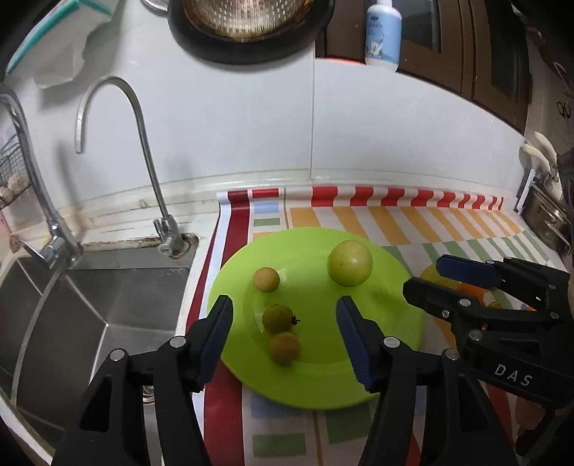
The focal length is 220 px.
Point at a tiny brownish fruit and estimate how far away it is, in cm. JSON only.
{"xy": [266, 277], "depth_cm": 22.2}
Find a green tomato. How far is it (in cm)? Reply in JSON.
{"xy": [349, 262], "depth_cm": 21.7}
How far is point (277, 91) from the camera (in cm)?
26.4
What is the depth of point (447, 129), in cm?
29.8
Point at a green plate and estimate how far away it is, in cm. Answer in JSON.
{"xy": [321, 381], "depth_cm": 15.1}
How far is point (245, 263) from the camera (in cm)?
24.9
